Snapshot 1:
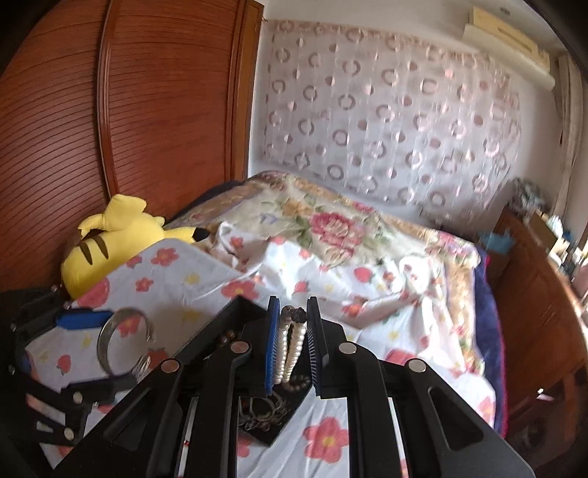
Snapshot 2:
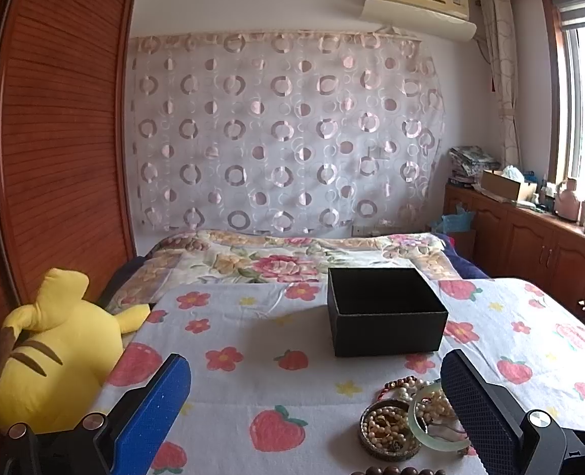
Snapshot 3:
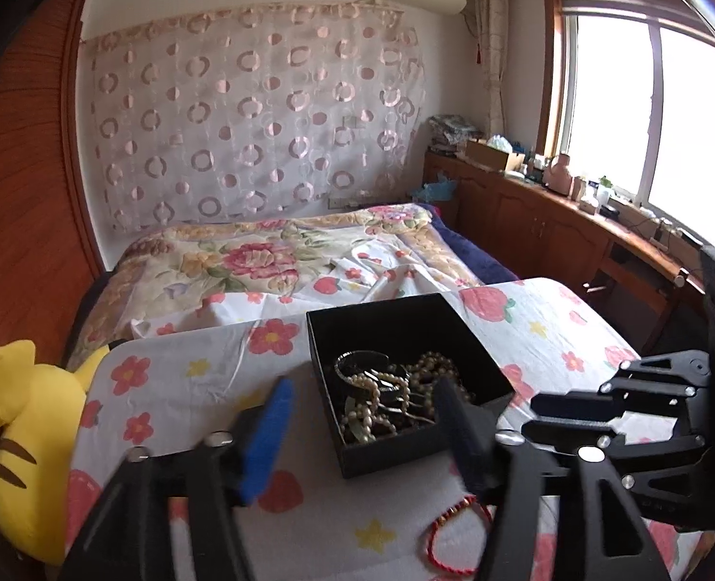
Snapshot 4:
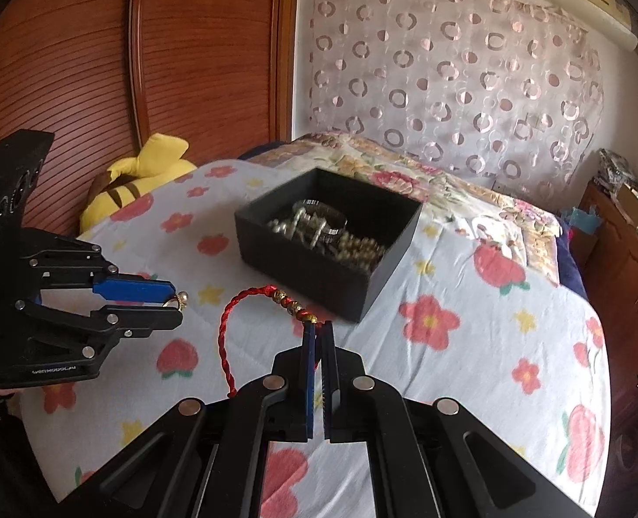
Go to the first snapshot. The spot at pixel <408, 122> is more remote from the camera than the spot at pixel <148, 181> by 63.6 centimeters.
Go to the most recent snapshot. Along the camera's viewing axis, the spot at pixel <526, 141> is 131.2 centimeters out.
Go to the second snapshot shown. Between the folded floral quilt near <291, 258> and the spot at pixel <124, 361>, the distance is 104.4 centimeters.
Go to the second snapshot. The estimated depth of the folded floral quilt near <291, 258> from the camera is 133.5 centimeters.
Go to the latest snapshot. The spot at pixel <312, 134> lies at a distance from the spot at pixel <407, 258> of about 125.1 centimeters.
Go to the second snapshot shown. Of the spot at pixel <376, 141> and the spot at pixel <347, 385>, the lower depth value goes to the spot at pixel <347, 385>.
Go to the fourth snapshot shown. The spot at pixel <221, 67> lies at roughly 80.4 centimeters from the camera.
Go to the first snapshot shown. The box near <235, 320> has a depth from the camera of 26.4 centimeters.
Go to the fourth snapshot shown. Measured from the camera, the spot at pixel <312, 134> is 132.4 centimeters away.
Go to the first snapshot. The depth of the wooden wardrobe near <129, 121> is 55.8 centimeters.
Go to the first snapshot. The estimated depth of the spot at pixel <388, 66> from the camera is 120.4 centimeters.
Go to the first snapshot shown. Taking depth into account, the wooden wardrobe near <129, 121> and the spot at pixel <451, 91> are 200.2 centimeters apart.
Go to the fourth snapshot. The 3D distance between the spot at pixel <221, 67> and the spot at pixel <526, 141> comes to 188.0 centimeters.
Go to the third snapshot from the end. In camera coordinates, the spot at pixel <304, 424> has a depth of 23.8 centimeters.
